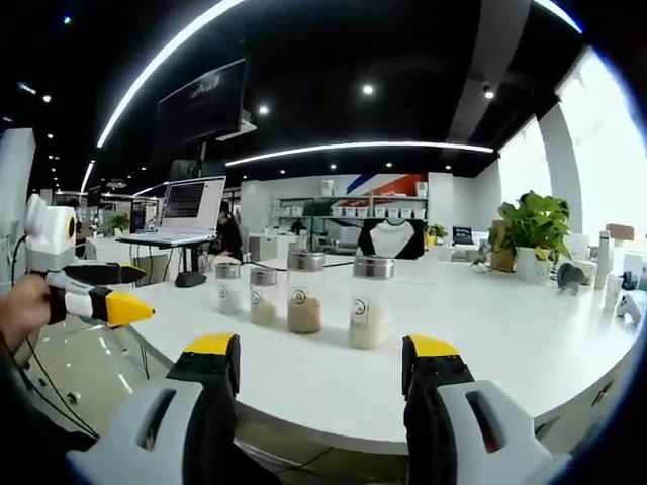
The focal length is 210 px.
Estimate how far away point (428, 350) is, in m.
0.08
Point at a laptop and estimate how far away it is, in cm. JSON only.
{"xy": [187, 219], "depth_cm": 77.0}
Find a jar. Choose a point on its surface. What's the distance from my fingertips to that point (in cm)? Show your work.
Where the fingertips would meet: at (338, 329), depth ≈ 12.8 cm
Jar: at (304, 263), depth ≈ 29.5 cm
Forward = object depth − fingertip depth = 29.5 − 12.8 = 16.7 cm
Right of the fingertips ≈ -3.3 cm
Down from the fingertips ≈ -2.6 cm
Total distance = √(forward² + right² + down²) = √(16.7² + (-3.3)² + (-2.6)²) = 17.2 cm
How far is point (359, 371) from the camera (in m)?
0.21
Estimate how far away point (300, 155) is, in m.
5.09
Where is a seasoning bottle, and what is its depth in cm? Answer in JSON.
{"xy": [264, 288], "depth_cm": 32.0}
